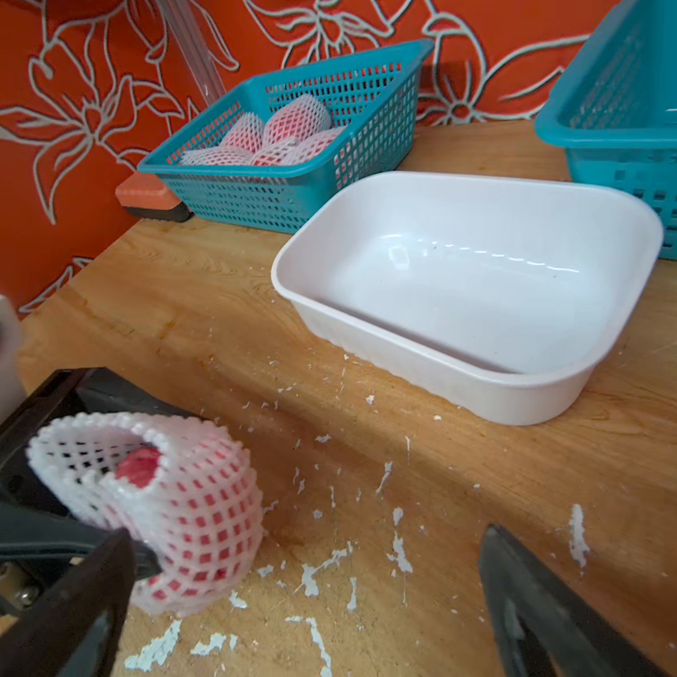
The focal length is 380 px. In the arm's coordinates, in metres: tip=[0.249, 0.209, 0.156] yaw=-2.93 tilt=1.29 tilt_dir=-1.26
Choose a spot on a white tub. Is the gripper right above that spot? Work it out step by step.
White tub: at (473, 280)
Going straight down, the gripper lands at: (406, 652)
Error right in the picture ≈ 0.101 m
Error up in the picture ≈ 0.233 m
Picture right, in the arm's axes = (cos(yaw), sin(yaw)) = (cos(-2.93), sin(-2.93)) = (-0.978, -0.210)
Picture up, in the arm's axes = (-sin(yaw), cos(yaw)) = (0.210, -0.978)
Move = error right × picture right + error up × picture up = 0.101 × (-0.978, -0.210) + 0.233 × (0.210, -0.978) = (-0.050, -0.249) m
New position = tip + move = (0.249, 0.209) + (-0.050, -0.249) = (0.199, -0.040) m
Distance to move = √((-0.050)² + (-0.249)²) = 0.254 m
Lined up (within 0.02 m)? 0.254 ≥ 0.02, so no
